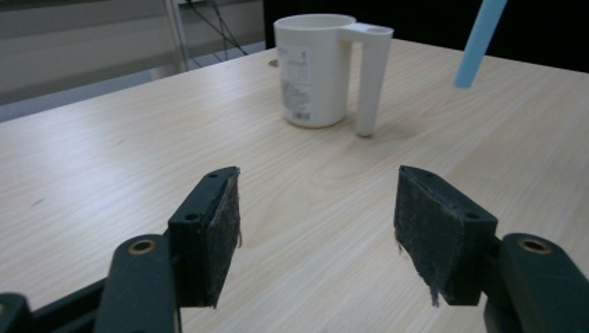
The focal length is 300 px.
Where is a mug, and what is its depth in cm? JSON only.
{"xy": [316, 36], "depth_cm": 25.2}
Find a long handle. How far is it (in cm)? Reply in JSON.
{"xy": [372, 35], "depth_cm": 23.5}
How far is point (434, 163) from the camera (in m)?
0.259
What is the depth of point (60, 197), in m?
0.233
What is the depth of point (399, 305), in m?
0.157
